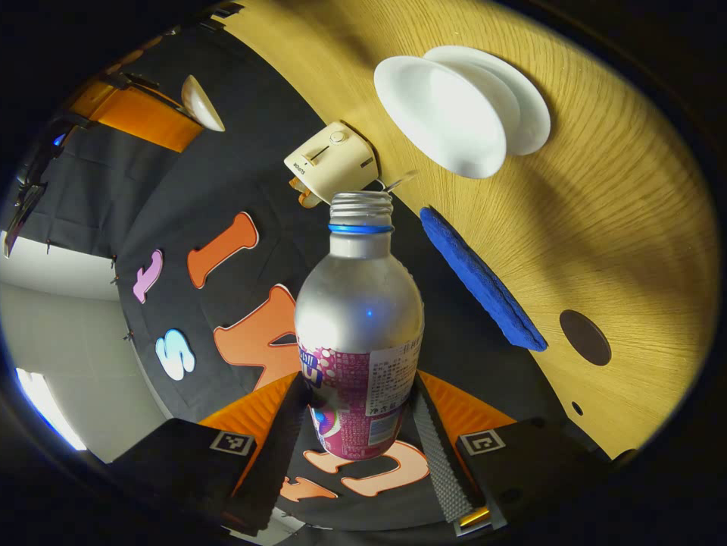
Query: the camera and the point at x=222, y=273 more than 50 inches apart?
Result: No.
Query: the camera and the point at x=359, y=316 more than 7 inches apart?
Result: No.
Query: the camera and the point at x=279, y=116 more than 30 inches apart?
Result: No.
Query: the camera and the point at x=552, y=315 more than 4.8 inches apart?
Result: Yes.
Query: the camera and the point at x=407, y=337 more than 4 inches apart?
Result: No.
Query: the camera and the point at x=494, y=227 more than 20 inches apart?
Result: No.
